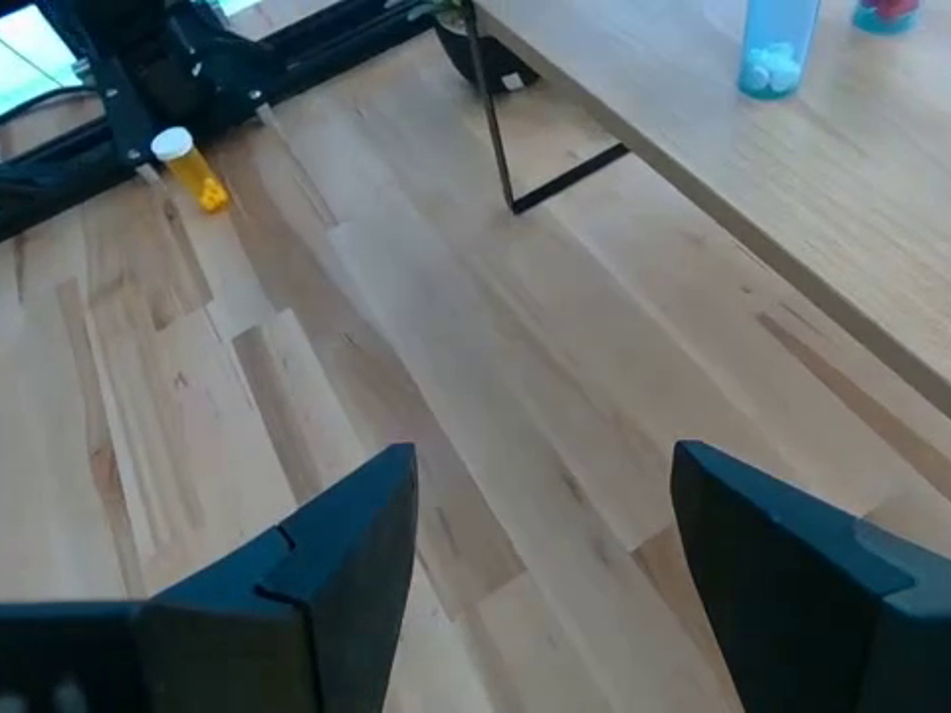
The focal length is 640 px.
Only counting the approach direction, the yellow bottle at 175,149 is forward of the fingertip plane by 36 cm.
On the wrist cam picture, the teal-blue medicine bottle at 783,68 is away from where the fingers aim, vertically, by 7 cm up.
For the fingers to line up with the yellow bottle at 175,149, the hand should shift 23 cm to the left.
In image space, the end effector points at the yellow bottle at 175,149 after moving up.
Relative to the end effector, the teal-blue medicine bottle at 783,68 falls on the right.
